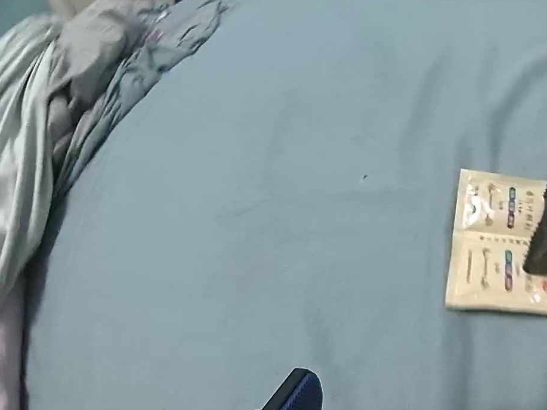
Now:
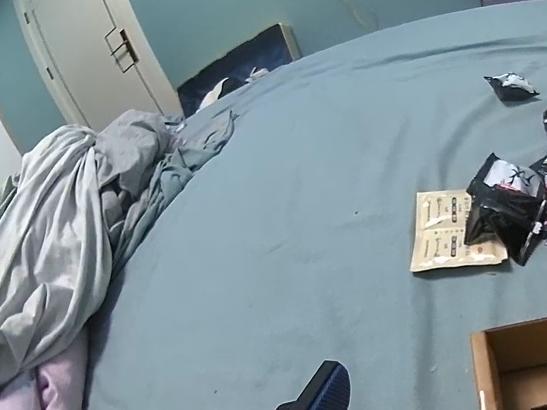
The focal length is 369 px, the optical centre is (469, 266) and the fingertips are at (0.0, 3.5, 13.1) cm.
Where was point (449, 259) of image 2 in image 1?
[503, 296]
